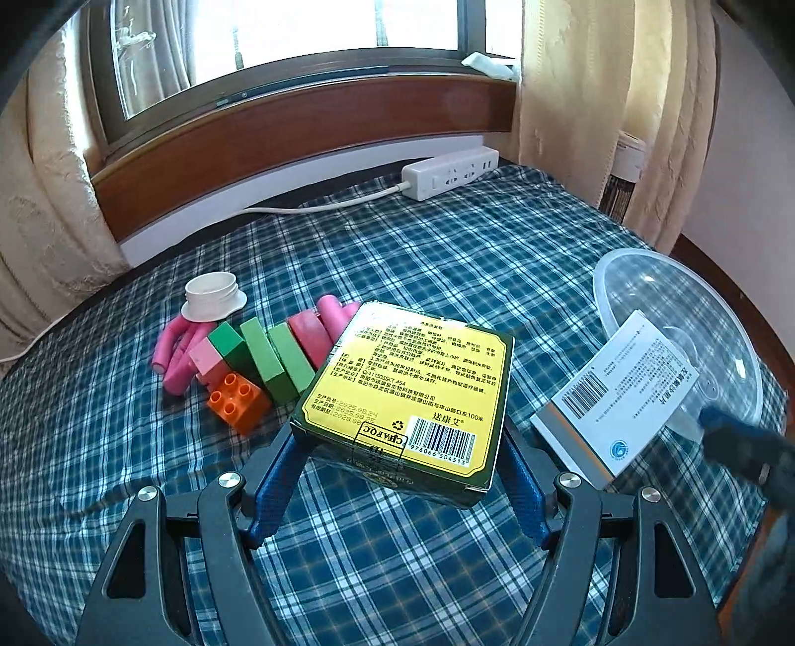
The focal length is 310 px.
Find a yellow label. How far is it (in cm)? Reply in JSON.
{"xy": [410, 384], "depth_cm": 9.8}
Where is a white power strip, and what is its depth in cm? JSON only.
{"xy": [435, 176], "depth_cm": 35.3}
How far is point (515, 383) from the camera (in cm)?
19.2
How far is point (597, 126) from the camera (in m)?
0.361
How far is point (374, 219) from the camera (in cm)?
33.7
